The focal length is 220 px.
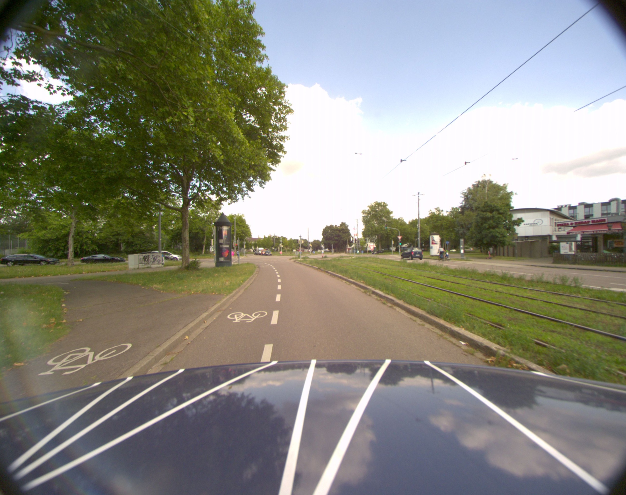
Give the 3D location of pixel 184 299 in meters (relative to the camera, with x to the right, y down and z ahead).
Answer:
(-4.25, 1.62, 7.22)

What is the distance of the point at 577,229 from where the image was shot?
2137 cm

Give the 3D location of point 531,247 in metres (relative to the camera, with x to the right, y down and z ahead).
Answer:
(29.39, -0.34, 29.67)

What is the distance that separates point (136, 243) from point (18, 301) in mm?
49291

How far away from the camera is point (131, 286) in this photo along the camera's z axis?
974cm

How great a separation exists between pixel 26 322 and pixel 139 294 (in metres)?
3.31

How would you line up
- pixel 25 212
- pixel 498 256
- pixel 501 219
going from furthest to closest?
pixel 498 256 > pixel 501 219 > pixel 25 212

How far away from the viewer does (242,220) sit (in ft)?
225

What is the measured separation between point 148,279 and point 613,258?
31688mm

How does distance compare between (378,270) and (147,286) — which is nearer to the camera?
(147,286)

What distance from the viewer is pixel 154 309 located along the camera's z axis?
6.13 meters

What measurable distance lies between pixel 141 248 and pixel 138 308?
5084 cm

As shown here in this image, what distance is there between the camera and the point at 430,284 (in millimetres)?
10079

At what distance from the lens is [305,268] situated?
1813 cm

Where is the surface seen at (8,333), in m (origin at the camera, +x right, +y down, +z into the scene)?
(-5.60, 1.52, 4.03)

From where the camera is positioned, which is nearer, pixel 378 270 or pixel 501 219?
pixel 378 270

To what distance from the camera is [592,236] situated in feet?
76.8

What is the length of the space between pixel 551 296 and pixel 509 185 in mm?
35174

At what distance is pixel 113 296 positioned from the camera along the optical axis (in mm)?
7766

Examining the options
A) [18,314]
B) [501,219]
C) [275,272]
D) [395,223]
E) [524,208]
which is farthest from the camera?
[395,223]

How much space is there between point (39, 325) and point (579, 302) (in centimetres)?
1402

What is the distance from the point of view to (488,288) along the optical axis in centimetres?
903

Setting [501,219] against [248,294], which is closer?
[248,294]
